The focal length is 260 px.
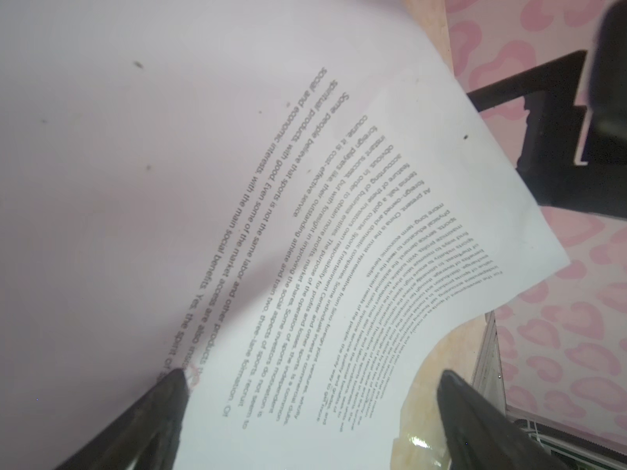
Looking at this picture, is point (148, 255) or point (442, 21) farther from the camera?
point (442, 21)

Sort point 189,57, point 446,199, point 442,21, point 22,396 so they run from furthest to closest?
point 442,21
point 446,199
point 189,57
point 22,396

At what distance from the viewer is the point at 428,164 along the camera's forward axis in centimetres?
14.9

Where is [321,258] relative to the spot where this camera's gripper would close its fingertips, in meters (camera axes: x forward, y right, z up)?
(0.038, 0.006, 0.040)

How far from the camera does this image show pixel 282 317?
116 mm

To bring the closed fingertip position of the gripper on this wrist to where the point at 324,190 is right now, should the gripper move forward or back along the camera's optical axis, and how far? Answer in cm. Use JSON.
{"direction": "forward", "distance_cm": 3.5}

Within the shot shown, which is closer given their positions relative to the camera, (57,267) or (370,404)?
(57,267)

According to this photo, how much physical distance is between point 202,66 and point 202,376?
9.7 centimetres

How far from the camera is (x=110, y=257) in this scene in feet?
0.235

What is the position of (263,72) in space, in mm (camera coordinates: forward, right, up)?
(101, -19, 58)

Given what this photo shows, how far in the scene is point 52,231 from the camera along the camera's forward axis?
0.210 feet

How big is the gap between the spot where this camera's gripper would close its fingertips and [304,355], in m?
0.034

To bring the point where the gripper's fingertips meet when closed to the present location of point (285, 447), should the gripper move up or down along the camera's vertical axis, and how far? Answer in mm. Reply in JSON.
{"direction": "down", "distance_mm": 41}

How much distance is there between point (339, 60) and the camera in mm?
122

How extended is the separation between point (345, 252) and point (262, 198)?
58 millimetres

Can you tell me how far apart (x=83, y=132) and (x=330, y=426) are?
0.528 feet

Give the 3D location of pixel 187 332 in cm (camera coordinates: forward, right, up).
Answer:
(8.6, -4.1, -3.0)

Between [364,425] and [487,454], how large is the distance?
4.55 inches

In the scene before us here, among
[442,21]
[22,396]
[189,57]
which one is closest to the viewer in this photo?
[22,396]

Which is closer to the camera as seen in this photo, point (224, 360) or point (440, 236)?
point (224, 360)

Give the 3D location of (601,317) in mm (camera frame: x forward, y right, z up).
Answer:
(420, 454, -121)

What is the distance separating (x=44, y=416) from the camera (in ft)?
0.205

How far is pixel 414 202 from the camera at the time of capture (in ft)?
0.512

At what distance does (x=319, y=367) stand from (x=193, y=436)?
2.54 inches

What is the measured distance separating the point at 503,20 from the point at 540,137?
34.5 cm

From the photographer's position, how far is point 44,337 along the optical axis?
6.2 cm

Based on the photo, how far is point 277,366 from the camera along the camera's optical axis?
116 millimetres
